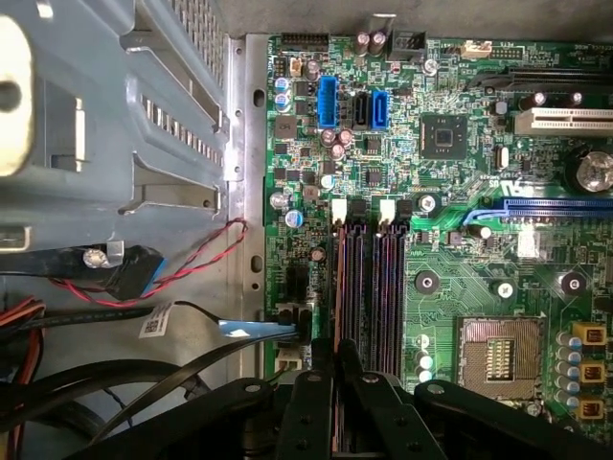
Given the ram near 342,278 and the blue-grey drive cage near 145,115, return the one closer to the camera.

The blue-grey drive cage.

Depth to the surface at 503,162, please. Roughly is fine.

18 centimeters.

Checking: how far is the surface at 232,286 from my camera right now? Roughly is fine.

20 centimeters.

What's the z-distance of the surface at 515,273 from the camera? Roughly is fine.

19 centimeters.

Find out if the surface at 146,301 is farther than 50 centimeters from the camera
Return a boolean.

False

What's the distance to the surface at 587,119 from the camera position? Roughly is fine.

17 centimeters.

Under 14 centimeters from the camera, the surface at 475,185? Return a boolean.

False

